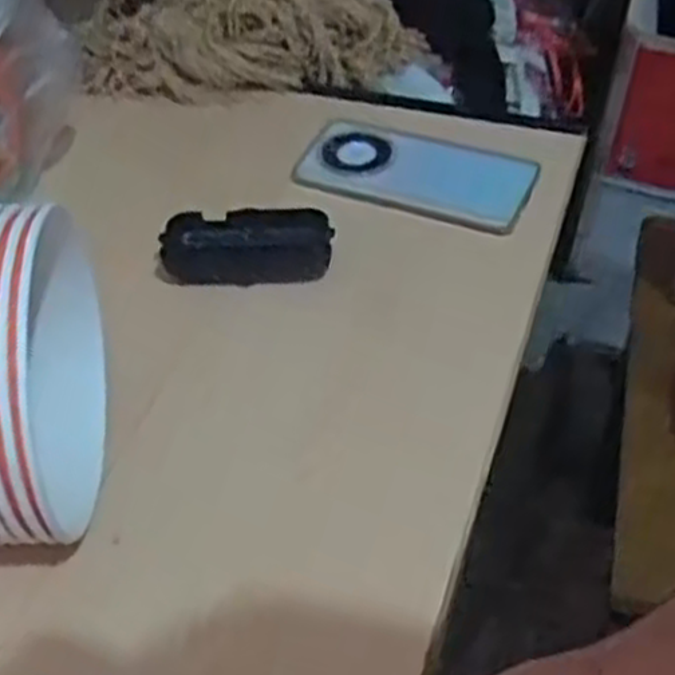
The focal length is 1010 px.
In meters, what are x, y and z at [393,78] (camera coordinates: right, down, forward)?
(0.046, -0.216, 0.844)

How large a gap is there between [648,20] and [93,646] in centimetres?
99.9

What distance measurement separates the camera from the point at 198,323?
2.013ft

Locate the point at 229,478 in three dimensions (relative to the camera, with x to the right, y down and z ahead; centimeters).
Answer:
(-6.0, 7.8, 55.2)

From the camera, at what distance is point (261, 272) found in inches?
25.44

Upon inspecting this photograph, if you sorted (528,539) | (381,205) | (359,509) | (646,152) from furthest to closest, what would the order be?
1. (646,152)
2. (528,539)
3. (381,205)
4. (359,509)

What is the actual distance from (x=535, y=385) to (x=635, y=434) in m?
0.327

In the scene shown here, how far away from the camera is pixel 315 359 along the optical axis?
1.957ft

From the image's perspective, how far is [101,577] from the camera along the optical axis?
50.7cm

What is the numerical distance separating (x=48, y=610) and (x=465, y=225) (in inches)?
14.39

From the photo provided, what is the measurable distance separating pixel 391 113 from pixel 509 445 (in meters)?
0.464

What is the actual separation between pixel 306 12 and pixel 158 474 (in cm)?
43.8

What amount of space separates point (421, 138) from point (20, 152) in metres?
0.289

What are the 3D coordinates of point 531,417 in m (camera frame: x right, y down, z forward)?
(0.215, 0.089, 1.134)

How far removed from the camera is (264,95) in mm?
795

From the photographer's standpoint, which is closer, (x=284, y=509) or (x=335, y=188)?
(x=284, y=509)

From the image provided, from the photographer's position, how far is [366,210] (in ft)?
2.289

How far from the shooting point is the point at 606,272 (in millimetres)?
1445

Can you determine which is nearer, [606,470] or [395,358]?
[395,358]

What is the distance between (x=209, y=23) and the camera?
0.797 m

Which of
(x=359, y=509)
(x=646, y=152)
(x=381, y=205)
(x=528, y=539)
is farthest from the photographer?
(x=646, y=152)

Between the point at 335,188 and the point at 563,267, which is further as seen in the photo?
the point at 563,267

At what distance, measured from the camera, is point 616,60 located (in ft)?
4.014
